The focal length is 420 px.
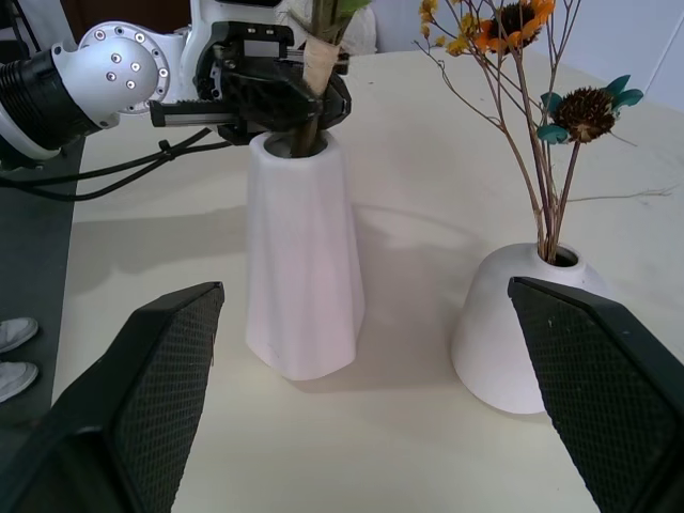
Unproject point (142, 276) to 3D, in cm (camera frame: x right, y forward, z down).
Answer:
(-16.0, 34.9, 1.8)

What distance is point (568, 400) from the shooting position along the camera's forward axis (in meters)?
0.08

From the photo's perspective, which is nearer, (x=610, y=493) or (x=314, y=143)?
(x=610, y=493)

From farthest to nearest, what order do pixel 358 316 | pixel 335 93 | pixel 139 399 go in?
pixel 358 316 > pixel 335 93 > pixel 139 399

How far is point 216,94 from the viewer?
0.21 meters

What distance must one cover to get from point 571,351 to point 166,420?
0.241 feet

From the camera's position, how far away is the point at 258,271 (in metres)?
0.21

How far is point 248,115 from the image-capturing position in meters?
0.18

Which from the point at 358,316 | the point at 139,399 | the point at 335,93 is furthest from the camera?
the point at 358,316

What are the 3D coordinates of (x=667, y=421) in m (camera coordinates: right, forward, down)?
(0.046, 0.056, 0.023)

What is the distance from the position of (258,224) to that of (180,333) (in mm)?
128

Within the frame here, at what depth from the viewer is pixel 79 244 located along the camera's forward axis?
0.38m

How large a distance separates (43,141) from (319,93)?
221mm

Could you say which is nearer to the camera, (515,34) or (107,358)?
(107,358)

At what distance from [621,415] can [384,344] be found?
228mm

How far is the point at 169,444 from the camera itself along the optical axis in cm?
7.0

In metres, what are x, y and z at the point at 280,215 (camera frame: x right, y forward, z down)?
(-0.024, 0.190, -0.018)

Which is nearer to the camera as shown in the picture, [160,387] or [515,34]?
[160,387]

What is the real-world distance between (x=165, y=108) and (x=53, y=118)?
12.9 cm

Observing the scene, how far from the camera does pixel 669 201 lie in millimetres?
409

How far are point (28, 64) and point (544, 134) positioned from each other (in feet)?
0.97

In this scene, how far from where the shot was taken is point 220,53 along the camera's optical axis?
0.19m

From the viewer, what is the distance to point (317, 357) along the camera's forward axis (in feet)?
0.78
